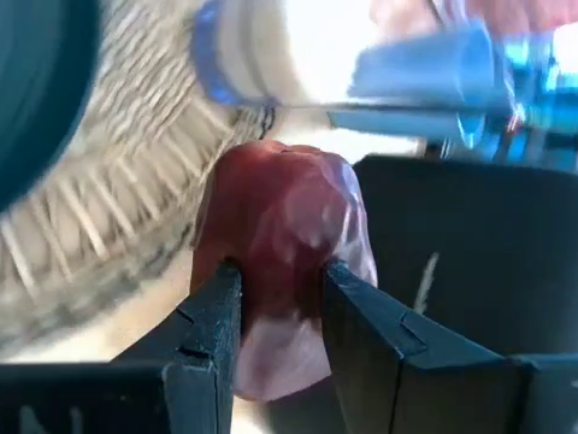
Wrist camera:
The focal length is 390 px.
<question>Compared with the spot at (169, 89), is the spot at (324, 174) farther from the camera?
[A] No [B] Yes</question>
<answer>A</answer>
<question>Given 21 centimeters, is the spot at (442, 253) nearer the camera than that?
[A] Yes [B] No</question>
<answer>B</answer>
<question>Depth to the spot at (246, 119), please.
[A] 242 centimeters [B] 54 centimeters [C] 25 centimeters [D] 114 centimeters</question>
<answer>C</answer>
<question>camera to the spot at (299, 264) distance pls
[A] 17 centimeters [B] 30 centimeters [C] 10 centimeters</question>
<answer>C</answer>
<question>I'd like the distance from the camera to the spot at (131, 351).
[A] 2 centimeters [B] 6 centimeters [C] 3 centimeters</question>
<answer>B</answer>
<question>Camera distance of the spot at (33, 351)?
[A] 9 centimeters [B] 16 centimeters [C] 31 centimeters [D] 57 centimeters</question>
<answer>B</answer>
